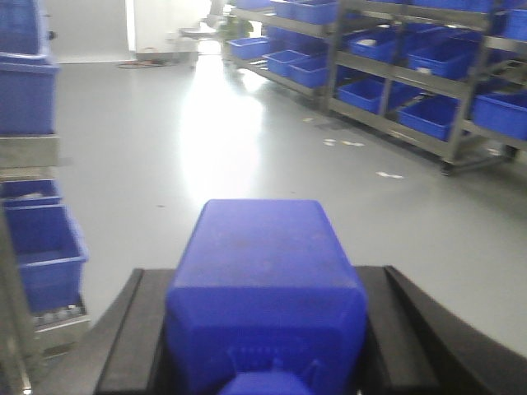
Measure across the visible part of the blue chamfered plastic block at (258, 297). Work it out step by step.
True span ≈ 4.1 cm
Edge pixels: (166, 297), (366, 297)
Span in pixels = 366 − 166 = 200 px
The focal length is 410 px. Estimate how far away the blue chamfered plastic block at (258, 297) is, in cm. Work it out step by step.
Depth = focal length × true span / span in pixels = 410 × 4.1 / 200 = 8.4 cm
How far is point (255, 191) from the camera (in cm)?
232.9
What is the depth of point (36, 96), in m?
0.801
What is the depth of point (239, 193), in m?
2.311
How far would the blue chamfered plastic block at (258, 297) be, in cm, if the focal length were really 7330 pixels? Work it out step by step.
Depth = focal length × true span / span in pixels = 7330 × 4.1 / 200 = 150.3 cm
